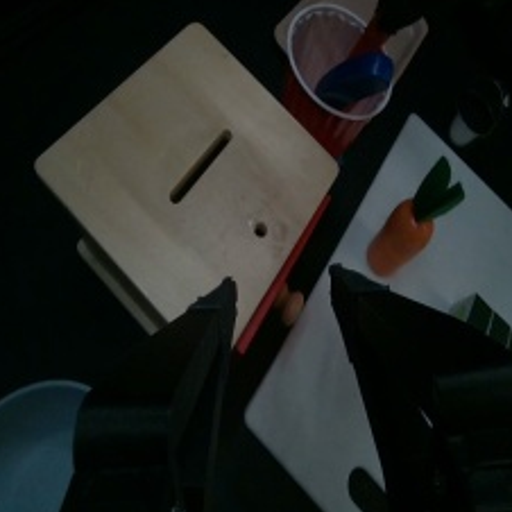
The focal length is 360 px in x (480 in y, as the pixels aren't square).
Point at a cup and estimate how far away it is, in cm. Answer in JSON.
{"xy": [329, 48], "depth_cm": 35.5}
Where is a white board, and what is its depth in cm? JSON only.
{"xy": [451, 302], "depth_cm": 39.0}
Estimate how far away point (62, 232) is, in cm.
32.0
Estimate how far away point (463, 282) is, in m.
0.402
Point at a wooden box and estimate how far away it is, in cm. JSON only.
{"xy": [182, 166], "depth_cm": 24.0}
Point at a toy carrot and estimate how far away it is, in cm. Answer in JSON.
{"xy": [411, 229], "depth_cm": 31.0}
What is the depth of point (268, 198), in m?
0.248
